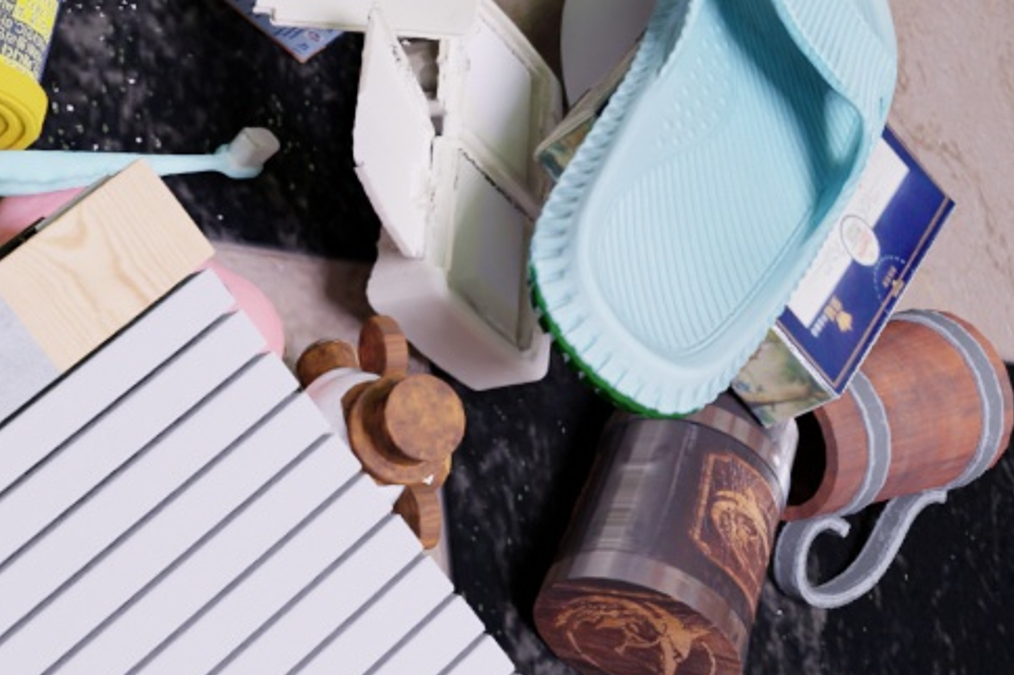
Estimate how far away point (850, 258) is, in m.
0.747
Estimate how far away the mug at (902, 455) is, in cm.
83.9
